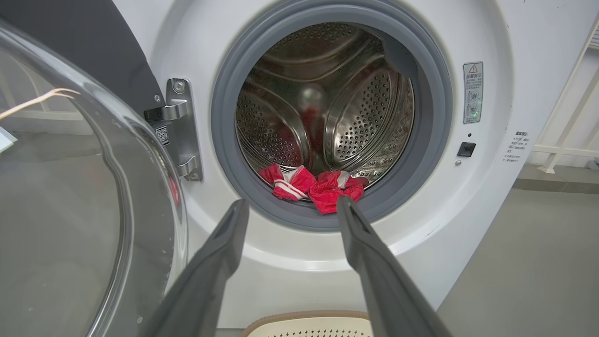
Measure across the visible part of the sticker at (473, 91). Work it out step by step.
Real span ≈ 7.9 cm
Opposite edges: (473, 62), (473, 122)
Span in the image = 122 − 62 = 60 px
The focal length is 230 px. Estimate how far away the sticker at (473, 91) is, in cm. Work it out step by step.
Distance from the camera = focal length × real span / span in the image = 230 × 7.9 / 60 = 30.3 cm
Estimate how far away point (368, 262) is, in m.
0.071
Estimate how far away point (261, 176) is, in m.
0.426
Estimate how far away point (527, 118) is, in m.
0.291
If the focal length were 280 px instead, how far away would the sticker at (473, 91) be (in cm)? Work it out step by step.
Distance from the camera = focal length × real span / span in the image = 280 × 7.9 / 60 = 36.9 cm
